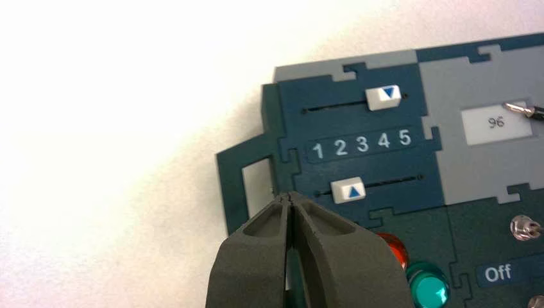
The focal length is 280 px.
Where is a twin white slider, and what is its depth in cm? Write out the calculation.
Position in the image: (383, 96)
Edge pixels: (367, 100), (400, 94)
Apparent size = √((400 - 367)² + (100 - 94)²) = 34 px
Actual size ≈ 2.0 cm
Distance from the camera = focal length × actual size / apparent size = 280 × 2.0 / 34 = 16.5 cm
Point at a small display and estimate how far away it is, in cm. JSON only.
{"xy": [495, 124], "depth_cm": 19.3}
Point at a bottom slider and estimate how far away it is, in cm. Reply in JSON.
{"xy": [348, 190], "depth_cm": 16.8}
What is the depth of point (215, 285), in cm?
6.9
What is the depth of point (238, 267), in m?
0.07
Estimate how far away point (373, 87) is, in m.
0.19
